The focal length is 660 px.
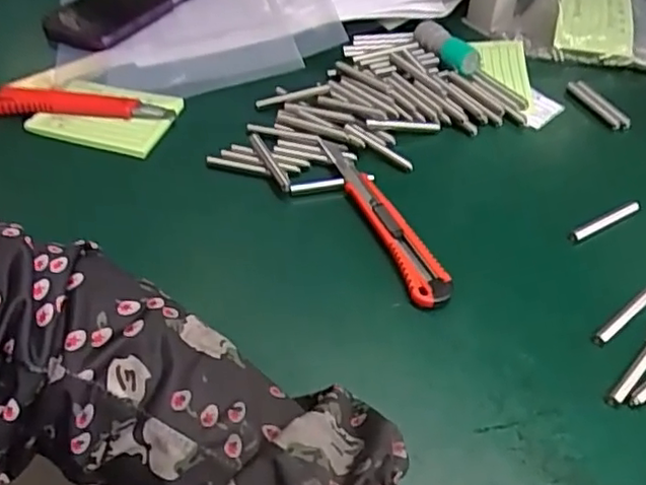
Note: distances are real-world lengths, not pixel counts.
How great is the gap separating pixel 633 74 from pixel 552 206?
0.674 ft

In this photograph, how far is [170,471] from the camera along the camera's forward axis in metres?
0.241

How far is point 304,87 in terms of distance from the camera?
52.4cm

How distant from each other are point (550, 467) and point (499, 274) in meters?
0.125

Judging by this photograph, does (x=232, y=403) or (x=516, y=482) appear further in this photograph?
(x=516, y=482)

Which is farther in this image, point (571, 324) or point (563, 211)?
point (563, 211)

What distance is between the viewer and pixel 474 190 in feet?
1.519

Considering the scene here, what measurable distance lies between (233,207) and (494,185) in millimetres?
184

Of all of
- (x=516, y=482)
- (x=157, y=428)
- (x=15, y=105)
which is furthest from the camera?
(x=15, y=105)

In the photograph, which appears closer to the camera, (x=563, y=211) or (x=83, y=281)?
(x=83, y=281)

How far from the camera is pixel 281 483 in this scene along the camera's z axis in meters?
0.230

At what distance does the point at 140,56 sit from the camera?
1.839 feet

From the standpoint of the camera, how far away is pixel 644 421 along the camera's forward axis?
33.5 centimetres

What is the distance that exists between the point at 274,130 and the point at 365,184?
0.297 ft

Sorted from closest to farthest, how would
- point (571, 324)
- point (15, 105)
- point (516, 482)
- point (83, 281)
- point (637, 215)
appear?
1. point (83, 281)
2. point (516, 482)
3. point (571, 324)
4. point (637, 215)
5. point (15, 105)

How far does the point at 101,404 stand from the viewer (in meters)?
0.250

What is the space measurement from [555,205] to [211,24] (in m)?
0.341

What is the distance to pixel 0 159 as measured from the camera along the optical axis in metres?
0.478

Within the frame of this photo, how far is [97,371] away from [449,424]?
7.05 inches

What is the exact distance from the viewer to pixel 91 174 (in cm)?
47.5

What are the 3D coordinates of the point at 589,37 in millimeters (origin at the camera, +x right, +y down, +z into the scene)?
(229, -176, 564)

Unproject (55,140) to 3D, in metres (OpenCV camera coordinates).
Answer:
(-0.198, -0.075, 0.490)

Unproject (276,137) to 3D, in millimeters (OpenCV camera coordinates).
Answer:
(-34, -77, 484)
